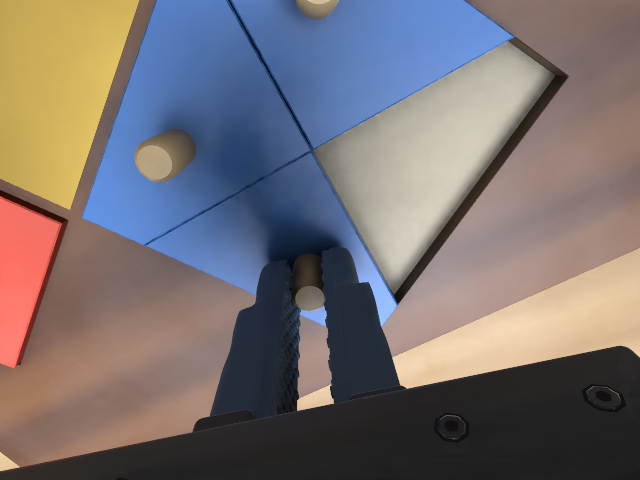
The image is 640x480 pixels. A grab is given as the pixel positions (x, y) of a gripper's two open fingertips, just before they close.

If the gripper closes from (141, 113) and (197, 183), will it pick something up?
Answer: Yes

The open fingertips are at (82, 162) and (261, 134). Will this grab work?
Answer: Yes

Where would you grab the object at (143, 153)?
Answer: [[132, 101], [208, 191]]

